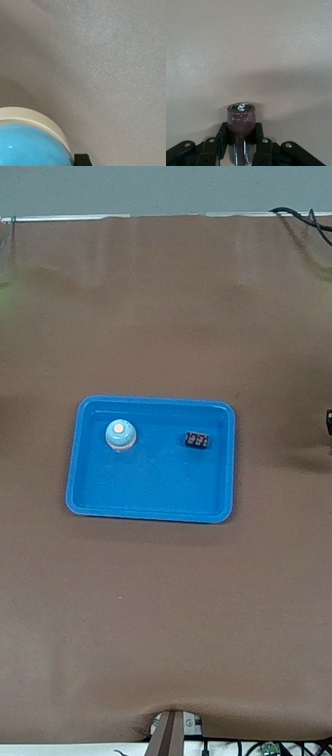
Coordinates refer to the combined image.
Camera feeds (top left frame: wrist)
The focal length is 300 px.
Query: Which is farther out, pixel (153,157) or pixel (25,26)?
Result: pixel (153,157)
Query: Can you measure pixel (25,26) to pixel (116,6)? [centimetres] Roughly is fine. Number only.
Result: 6
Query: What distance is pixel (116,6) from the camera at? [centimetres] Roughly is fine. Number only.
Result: 20
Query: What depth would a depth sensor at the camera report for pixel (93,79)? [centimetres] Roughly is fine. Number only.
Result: 21
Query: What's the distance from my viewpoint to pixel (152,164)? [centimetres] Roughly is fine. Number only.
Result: 23
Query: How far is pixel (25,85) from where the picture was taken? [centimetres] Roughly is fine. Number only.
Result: 20
